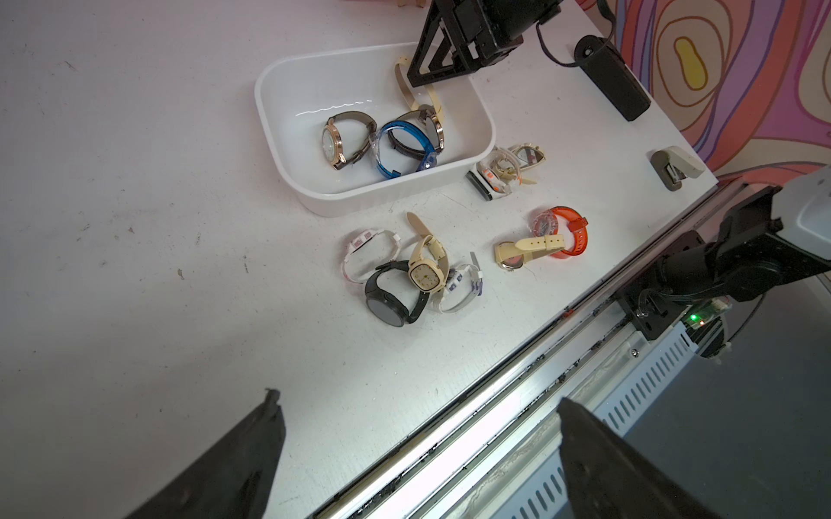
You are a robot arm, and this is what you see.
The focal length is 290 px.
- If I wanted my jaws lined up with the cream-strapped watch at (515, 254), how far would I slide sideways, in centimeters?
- 11.5 centimetres right
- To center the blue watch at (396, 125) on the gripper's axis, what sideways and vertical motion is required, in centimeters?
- 2.4 centimetres left / 6.0 centimetres up
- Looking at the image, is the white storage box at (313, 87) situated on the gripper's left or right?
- left
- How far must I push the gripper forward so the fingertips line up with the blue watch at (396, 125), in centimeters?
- about 32.1 centimetres
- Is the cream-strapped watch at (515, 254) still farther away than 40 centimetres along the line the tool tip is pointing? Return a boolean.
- false
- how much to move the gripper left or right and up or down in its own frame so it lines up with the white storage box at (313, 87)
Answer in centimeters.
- 12.0 centimetres left / 9.8 centimetres up
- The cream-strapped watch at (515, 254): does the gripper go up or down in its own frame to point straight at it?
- down
